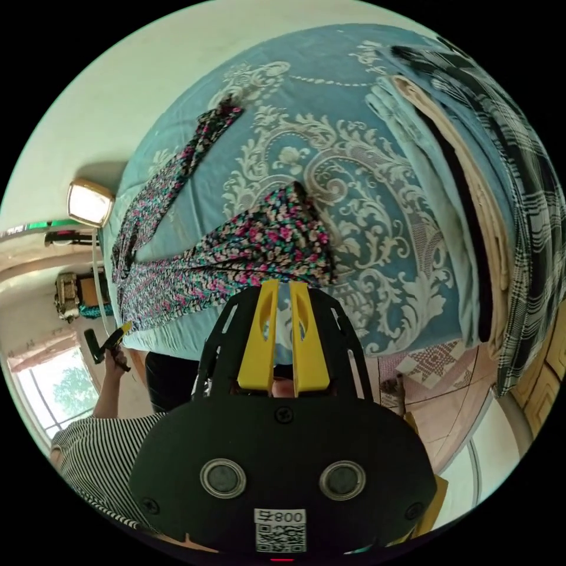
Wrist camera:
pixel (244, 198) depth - 0.317 m
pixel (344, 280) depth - 0.265 m
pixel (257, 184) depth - 0.300 m
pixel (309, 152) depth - 0.248 m
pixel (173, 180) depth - 0.369 m
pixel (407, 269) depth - 0.219 m
